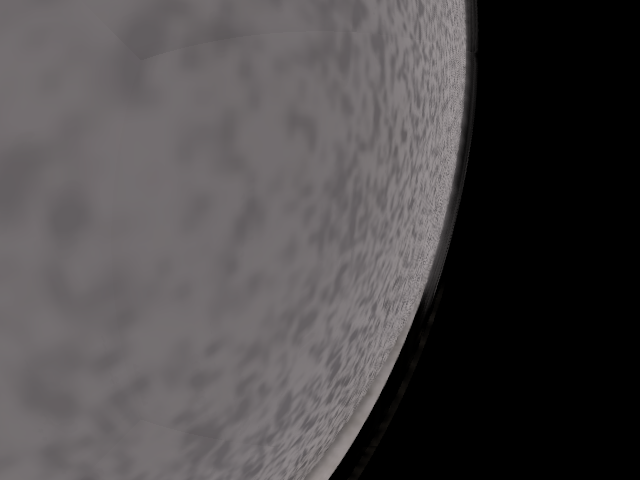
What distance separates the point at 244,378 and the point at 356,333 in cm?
32.0

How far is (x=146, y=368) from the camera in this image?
120 millimetres

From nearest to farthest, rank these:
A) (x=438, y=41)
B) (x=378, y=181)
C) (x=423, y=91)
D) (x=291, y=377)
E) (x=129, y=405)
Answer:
(x=129, y=405)
(x=291, y=377)
(x=378, y=181)
(x=423, y=91)
(x=438, y=41)

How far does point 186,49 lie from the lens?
92mm

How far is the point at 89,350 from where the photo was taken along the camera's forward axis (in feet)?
0.286

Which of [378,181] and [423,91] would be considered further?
[423,91]

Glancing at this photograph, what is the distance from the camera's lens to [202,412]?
16.9 centimetres

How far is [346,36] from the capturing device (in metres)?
0.194

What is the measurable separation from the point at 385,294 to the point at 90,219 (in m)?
0.612

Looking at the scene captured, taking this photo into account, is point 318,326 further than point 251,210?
Yes

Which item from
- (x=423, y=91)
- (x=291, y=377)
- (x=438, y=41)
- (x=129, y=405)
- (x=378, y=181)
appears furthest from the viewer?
(x=438, y=41)

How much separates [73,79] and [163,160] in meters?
0.059

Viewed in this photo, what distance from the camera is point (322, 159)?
8.77 inches

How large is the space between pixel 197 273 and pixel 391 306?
0.704 m

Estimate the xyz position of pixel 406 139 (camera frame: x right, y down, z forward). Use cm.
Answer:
(15.4, -17.9, 43.2)

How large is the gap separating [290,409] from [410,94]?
0.537 metres

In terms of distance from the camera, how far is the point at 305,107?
182mm

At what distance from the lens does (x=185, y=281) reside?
136 millimetres

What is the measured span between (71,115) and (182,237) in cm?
8.4

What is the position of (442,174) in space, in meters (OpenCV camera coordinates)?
(0.543, -0.290, 1.068)

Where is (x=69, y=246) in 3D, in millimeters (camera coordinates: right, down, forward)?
(-103, 3, 75)

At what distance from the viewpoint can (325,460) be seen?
69.3 cm
